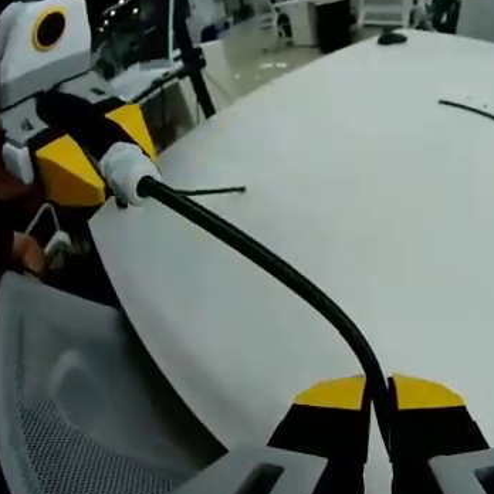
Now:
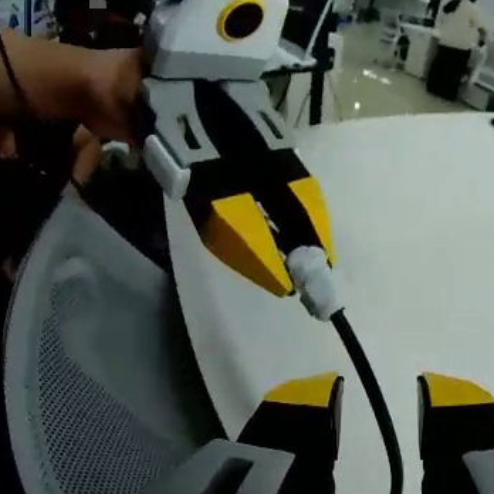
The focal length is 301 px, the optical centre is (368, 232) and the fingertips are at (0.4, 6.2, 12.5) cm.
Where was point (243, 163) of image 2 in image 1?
[69, 123]
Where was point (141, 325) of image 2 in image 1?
[108, 367]
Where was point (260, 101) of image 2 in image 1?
[89, 82]
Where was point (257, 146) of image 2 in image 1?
[81, 107]
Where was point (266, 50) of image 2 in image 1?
[82, 44]
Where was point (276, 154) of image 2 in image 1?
[98, 105]
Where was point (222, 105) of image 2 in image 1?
[54, 98]
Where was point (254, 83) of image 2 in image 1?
[84, 74]
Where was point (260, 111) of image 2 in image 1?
[89, 88]
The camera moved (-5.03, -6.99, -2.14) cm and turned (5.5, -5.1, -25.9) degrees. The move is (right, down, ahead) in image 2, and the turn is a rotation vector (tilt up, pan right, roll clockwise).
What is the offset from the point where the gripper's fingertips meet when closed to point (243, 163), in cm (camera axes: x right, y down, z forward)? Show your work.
Match in image 1: (69, 123)
Lens distortion: too large to triangulate
Depth ≈ 13.2 cm
Right of the camera ≈ -5.9 cm
Down from the camera ≈ -3.2 cm
From the fingertips = (right, down, depth) − fingertips = (-5.9, -3.2, 13.2) − (0.4, 6.2, 12.5) = (-6.3, -9.4, 0.7) cm
Is that point where the fingertips would close? no
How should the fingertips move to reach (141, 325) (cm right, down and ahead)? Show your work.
Match in image 1: (108, 367)
Lens distortion: too large to triangulate
Depth ≈ 23.4 cm
Right of the camera ≈ -23.4 cm
Down from the camera ≈ 9.7 cm
From the fingertips = (right, down, depth) − fingertips = (-23.4, 9.7, 23.4) − (0.4, 6.2, 12.5) = (-23.8, 3.5, 10.9) cm
Is that point where the fingertips would close? no
